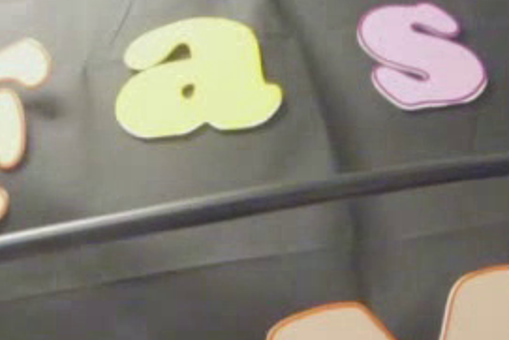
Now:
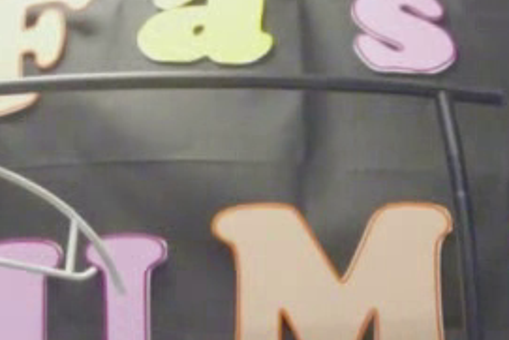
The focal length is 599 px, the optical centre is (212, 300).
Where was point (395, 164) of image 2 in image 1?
[455, 223]
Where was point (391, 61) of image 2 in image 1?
[419, 94]
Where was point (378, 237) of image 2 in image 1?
[459, 317]
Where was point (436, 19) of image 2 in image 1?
[454, 36]
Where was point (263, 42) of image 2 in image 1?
[271, 96]
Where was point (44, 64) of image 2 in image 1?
[6, 163]
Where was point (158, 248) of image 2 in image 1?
out of view
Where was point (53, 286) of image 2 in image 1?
out of view
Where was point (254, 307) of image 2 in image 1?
out of view
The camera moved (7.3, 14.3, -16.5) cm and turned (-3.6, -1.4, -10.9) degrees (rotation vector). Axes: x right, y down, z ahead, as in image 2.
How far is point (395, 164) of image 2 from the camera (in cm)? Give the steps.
In image 1: (455, 223)
Lens distortion: too large to triangulate
Depth ~ 88.7 cm
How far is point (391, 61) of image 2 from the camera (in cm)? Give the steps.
In image 1: (419, 94)
Lens distortion: too large to triangulate
Depth ~ 94.2 cm
